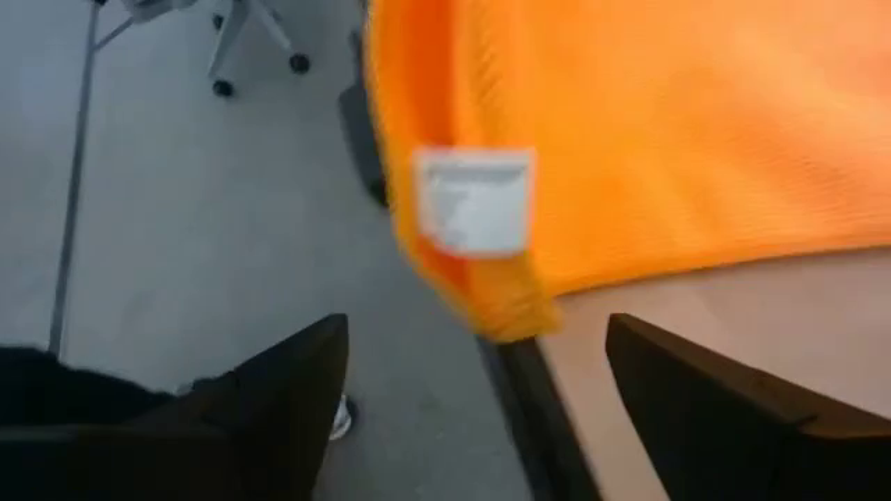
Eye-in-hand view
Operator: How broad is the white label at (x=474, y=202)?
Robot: approximately 0.9 inches
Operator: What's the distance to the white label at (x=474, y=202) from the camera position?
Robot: approximately 3.7 inches
